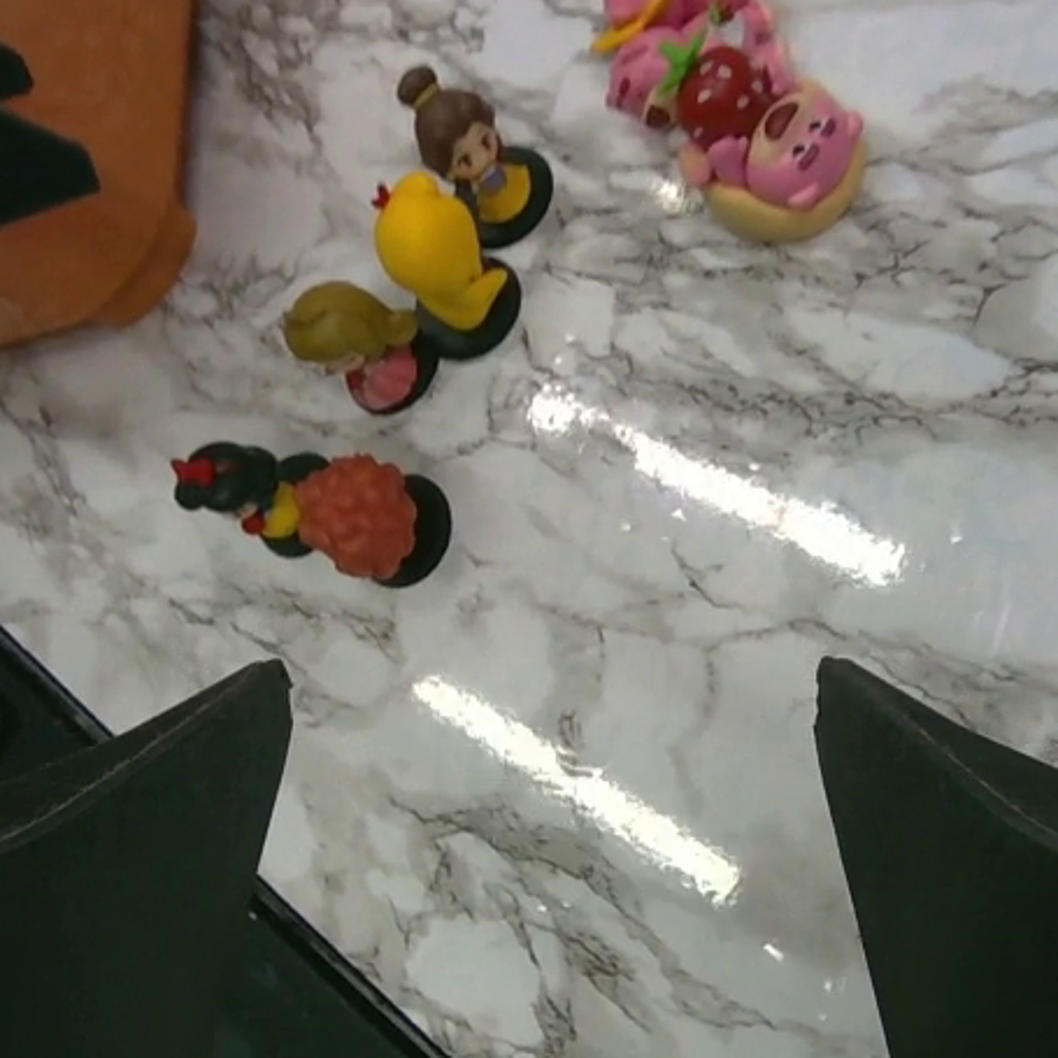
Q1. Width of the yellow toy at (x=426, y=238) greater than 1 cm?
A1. Yes.

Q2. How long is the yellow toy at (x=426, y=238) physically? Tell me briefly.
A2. Somewhere around 7.1 cm.

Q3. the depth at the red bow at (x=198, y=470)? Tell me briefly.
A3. 34.3 cm from the camera.

